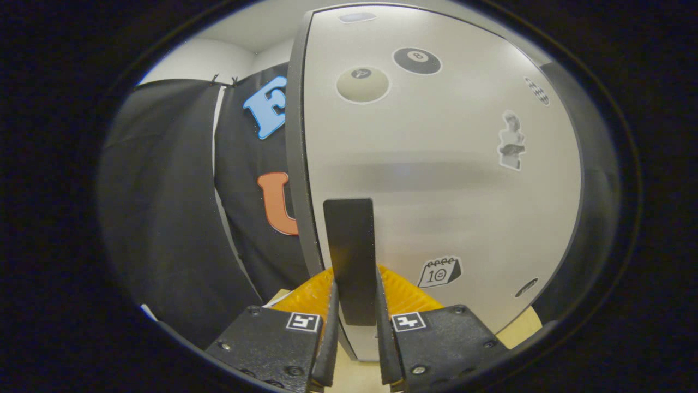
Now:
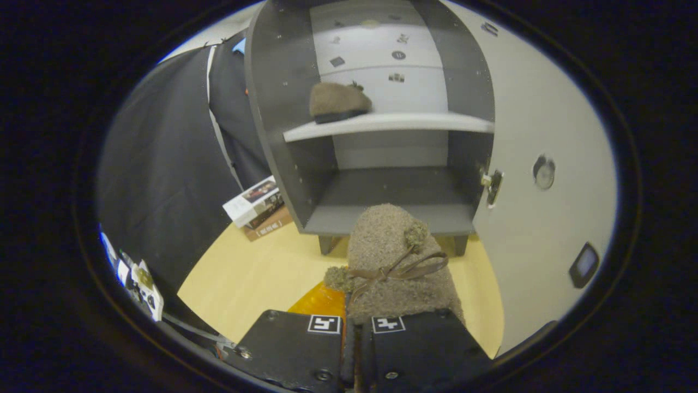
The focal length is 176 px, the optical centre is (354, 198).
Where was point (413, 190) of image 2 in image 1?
hidden
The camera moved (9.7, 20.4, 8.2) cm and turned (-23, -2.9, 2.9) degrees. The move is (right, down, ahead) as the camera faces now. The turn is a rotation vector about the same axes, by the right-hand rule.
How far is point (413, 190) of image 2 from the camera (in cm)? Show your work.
Same point in image 1: hidden, so can't triangulate
Estimated depth ≈ 41.2 cm
